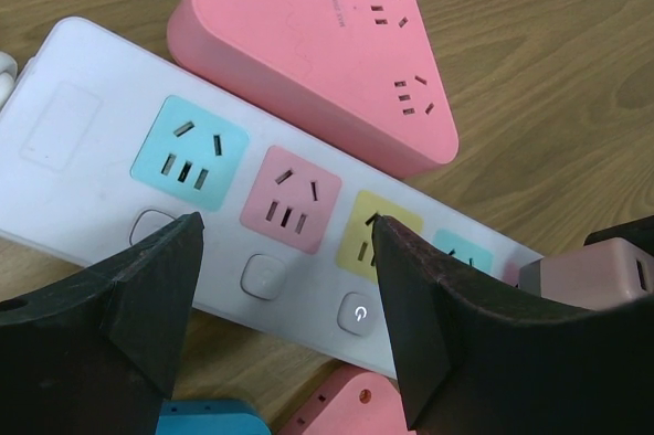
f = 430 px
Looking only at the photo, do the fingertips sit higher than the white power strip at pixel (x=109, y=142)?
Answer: No
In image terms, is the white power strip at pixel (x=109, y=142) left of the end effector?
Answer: Yes
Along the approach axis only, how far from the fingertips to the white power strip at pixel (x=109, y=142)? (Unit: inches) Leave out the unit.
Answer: 0.7
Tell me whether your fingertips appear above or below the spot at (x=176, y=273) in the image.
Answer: Above
